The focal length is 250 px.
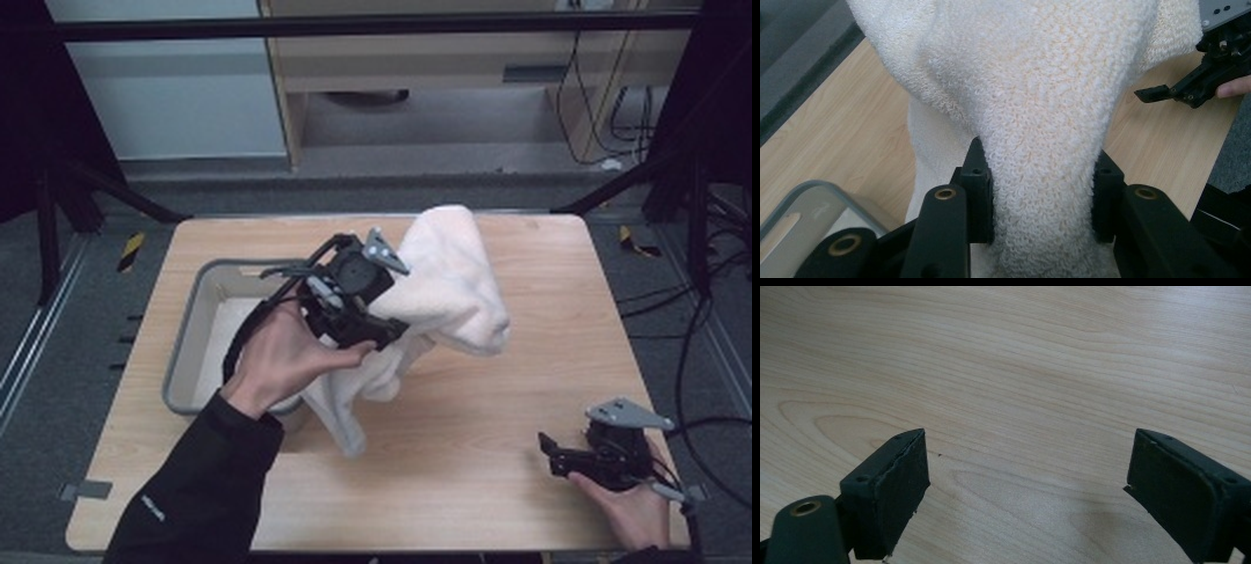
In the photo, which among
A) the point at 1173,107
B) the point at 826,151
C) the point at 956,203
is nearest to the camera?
the point at 956,203

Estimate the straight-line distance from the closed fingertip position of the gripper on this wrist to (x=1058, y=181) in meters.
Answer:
0.044

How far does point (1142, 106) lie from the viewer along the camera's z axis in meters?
0.370

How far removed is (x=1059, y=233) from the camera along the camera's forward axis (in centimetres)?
6.9

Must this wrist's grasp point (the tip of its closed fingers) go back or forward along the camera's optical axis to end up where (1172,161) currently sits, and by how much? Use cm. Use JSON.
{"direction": "forward", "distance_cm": 22.6}

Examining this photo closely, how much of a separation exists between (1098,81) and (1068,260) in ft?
0.167

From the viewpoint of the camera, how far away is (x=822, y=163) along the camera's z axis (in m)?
0.391

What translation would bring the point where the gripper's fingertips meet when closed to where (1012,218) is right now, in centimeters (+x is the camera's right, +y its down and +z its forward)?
(-0.7, 1.5, -4.2)

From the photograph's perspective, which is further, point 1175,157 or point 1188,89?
point 1175,157

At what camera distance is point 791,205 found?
0.952ft

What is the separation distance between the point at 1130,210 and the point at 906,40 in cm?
9.7

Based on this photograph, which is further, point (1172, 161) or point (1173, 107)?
point (1173, 107)

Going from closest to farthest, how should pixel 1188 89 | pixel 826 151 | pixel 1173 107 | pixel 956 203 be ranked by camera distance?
1. pixel 956 203
2. pixel 1188 89
3. pixel 1173 107
4. pixel 826 151

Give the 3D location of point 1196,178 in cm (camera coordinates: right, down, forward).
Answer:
(25.2, 5.1, 33.0)

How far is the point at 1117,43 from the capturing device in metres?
0.074

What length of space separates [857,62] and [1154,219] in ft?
1.707

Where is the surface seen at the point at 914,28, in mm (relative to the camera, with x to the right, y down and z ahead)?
(-36, -43, 98)

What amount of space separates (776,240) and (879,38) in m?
0.337

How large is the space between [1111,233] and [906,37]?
0.101 meters

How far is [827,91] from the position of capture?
43.6 centimetres

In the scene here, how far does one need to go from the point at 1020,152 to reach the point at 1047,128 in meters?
0.010

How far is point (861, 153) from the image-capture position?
390 mm

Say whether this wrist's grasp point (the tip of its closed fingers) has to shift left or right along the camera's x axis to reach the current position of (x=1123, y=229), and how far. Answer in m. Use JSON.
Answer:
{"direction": "right", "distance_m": 0.024}

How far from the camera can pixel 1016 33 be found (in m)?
0.078

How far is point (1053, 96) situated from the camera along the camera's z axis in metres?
0.072

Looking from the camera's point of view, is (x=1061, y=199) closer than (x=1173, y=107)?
Yes

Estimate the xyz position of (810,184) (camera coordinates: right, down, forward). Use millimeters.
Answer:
(-228, 53, 291)
